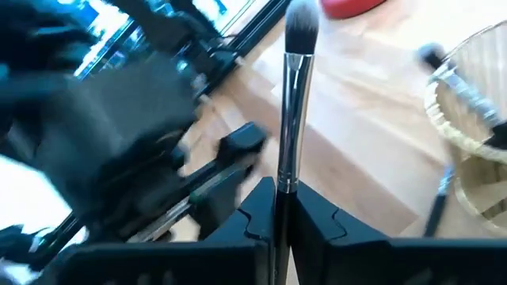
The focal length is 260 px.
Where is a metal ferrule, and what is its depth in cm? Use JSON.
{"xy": [298, 66], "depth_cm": 7.1}
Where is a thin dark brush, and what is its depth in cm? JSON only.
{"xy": [302, 14], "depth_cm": 6.6}
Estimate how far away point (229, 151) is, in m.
0.164
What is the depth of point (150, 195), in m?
0.132
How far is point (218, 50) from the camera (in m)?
0.532
